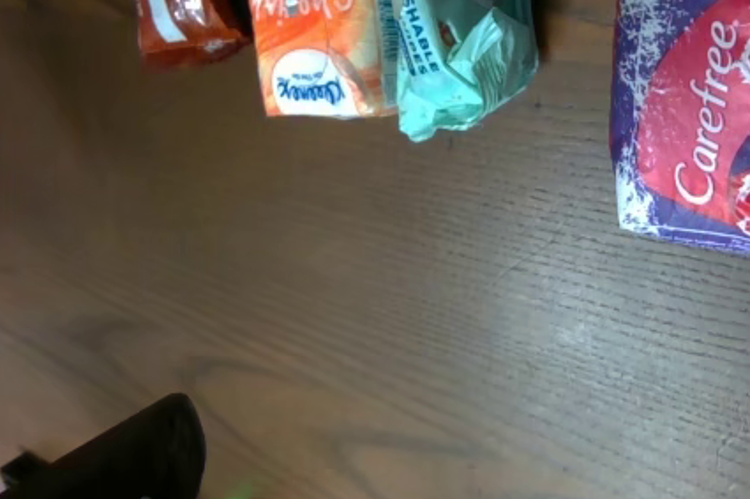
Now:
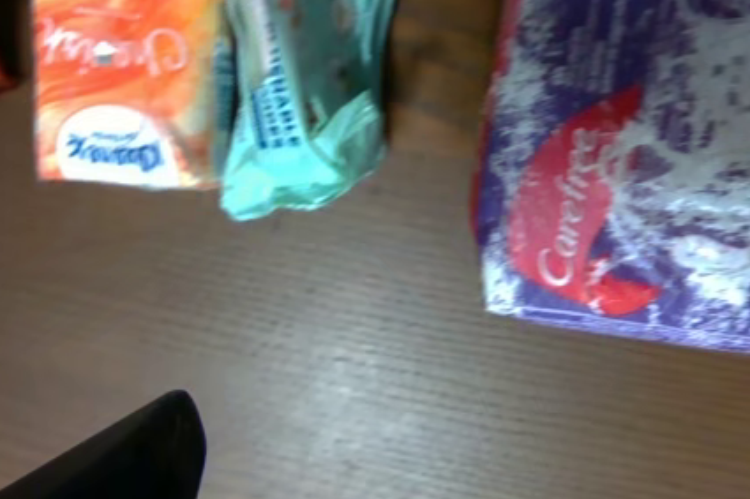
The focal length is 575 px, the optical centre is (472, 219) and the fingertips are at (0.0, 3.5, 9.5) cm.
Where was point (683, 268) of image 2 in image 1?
out of view
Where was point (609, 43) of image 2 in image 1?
out of view
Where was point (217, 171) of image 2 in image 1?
[391, 99]
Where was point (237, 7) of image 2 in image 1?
out of view
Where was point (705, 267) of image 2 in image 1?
out of view
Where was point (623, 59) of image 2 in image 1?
out of view
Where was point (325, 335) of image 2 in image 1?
[501, 246]
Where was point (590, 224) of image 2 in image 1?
[733, 134]
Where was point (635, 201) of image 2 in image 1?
out of view
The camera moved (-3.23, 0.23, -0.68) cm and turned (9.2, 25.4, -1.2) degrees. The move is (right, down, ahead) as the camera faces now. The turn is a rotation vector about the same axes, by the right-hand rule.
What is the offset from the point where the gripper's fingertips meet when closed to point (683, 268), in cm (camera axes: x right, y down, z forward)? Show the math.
Same point in image 1: out of view, so can't triangulate
Estimated depth: about 14.6 cm
Right of the camera = (x - centre x) * depth / focal length = (683 - 472) * 14.6 / 575 = 5.4 cm
Down from the camera = (y - centre y) * depth / focal length = (268 - 219) * 14.6 / 575 = 1.2 cm
Offset = (right, down, depth) - fingertips = (5.4, 1.2, 14.6) - (0.0, 3.5, 9.5) = (5.4, -2.3, 5.1) cm
Is that point where the fingertips would close? no
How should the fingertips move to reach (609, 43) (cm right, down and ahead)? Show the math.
Same point in image 1: out of view, so can't triangulate
Estimated depth: about 13.9 cm
Right of the camera = (x - centre x) * depth / focal length = (609 - 472) * 13.9 / 575 = 3.3 cm
Down from the camera = (y - centre y) * depth / focal length = (43 - 219) * 13.9 / 575 = -4.3 cm
Offset = (right, down, depth) - fingertips = (3.3, -4.3, 13.9) - (0.0, 3.5, 9.5) = (3.3, -7.8, 4.4) cm
Is that point where the fingertips would close? no
